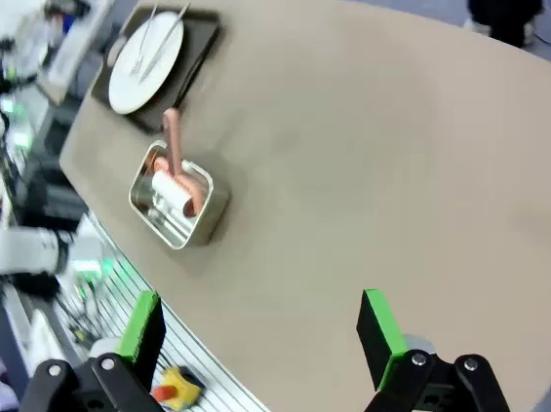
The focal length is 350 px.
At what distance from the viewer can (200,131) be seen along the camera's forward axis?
0.606m

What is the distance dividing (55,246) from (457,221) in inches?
36.17

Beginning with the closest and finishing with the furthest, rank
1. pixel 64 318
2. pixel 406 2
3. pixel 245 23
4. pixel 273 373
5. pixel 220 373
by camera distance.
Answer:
1. pixel 273 373
2. pixel 245 23
3. pixel 220 373
4. pixel 64 318
5. pixel 406 2

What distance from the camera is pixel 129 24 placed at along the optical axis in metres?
0.823

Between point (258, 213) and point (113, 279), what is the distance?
61.4cm

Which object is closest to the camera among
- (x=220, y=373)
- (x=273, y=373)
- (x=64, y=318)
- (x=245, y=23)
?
(x=273, y=373)

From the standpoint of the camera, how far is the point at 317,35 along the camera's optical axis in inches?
20.00

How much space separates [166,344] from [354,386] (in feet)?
1.711

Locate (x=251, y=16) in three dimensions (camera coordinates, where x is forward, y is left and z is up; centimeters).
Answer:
(59.5, 4.5, 35.7)

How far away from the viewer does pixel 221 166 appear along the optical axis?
0.563 meters

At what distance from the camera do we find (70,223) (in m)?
2.281

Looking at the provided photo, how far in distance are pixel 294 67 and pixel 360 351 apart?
1.379 feet

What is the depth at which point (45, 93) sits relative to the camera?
62.53 inches

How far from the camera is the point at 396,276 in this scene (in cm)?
39.5

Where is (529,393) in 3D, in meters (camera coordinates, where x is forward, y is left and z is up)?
(0.282, -0.289, -0.213)

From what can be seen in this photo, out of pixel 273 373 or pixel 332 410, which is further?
pixel 273 373

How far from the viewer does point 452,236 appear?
0.368 meters

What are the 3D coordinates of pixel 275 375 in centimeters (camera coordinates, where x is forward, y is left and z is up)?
(45.1, -0.1, -23.6)

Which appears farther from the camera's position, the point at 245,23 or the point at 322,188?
the point at 245,23

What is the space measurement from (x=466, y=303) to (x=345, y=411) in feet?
0.667

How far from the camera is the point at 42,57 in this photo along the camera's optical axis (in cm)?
161.6

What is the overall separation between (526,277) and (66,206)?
8.132ft

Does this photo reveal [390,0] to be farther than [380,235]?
Yes
